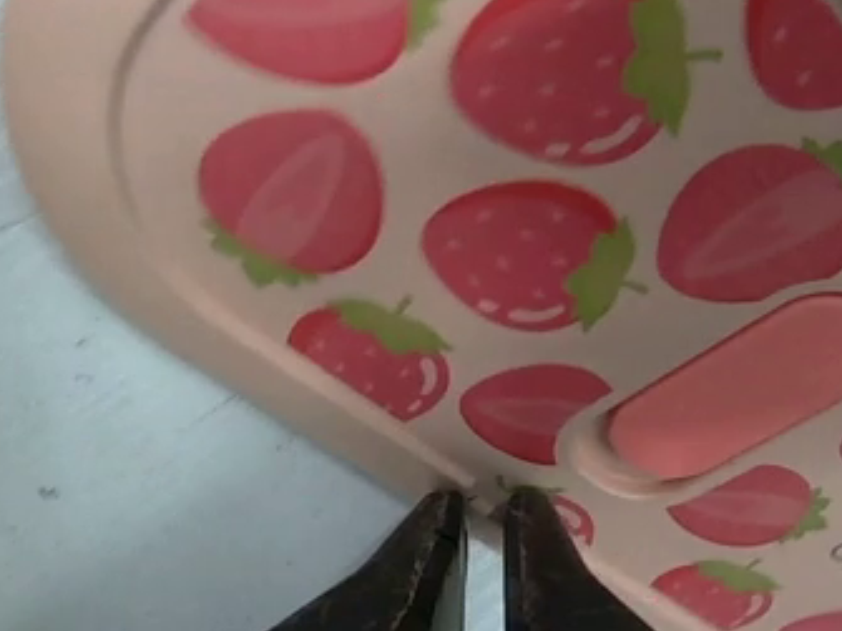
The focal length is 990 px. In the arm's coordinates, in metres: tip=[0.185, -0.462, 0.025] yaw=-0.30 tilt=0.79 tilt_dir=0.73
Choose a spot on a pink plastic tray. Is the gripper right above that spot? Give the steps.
Pink plastic tray: pixel (451, 111)
Going straight down, the gripper lands at: (451, 492)
Error right in the image ≈ -0.016 m
Error up in the image ≈ 0.057 m
Image right, in the arm's axes = (cos(yaw), sin(yaw)) = (cos(-0.30), sin(-0.30)) = (0.955, -0.296)
Image up, in the arm's axes = (-sin(yaw), cos(yaw)) = (0.296, 0.955)
Move = error right × image right + error up × image up = -0.016 × (0.955, -0.296) + 0.057 × (0.296, 0.955) = (0.002, 0.059) m
Goal = tip + move = (0.185, -0.462) + (0.002, 0.059) = (0.187, -0.403) m
Length of the move = √(0.002² + 0.059²) = 0.059 m
Lined up (within 0.02 m)? 0.059 ≥ 0.02, so no
